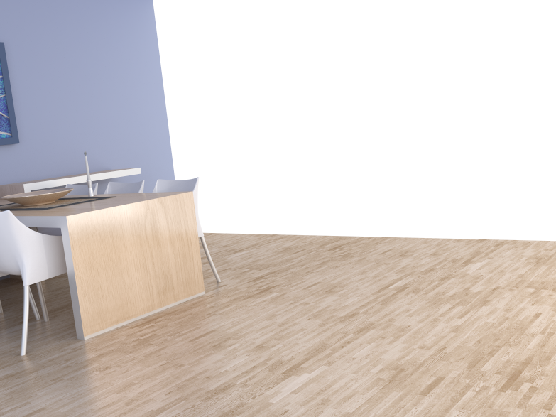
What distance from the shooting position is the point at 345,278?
438 cm

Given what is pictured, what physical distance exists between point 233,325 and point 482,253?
7.01ft

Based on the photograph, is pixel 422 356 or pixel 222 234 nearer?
pixel 422 356

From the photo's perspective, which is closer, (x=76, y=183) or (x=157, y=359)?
(x=157, y=359)

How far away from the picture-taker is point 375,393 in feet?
8.18

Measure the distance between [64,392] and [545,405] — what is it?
2001 mm

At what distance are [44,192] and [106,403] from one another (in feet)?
8.22

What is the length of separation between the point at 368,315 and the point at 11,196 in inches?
109

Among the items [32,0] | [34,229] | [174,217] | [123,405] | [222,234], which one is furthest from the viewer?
[222,234]

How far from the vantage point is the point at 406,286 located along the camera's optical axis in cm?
402

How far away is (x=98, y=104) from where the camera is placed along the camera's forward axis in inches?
254

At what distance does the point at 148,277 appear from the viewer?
394 cm

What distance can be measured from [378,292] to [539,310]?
3.19ft

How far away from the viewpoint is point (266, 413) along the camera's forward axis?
2.40 metres

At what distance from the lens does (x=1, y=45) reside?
18.2ft

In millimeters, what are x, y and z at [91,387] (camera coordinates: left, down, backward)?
(850, 815, -2842)

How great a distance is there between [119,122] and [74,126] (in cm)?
56

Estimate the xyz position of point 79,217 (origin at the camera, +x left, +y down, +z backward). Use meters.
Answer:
(1.13, 0.05, -3.54)

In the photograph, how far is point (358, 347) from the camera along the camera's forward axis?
301cm

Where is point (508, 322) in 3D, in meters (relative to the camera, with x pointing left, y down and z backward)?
(-1.14, 0.57, -3.15)

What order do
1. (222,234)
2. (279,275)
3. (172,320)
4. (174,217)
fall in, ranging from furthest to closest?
(222,234)
(279,275)
(174,217)
(172,320)

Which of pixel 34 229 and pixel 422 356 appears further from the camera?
pixel 34 229

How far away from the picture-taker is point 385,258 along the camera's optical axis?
4894 mm
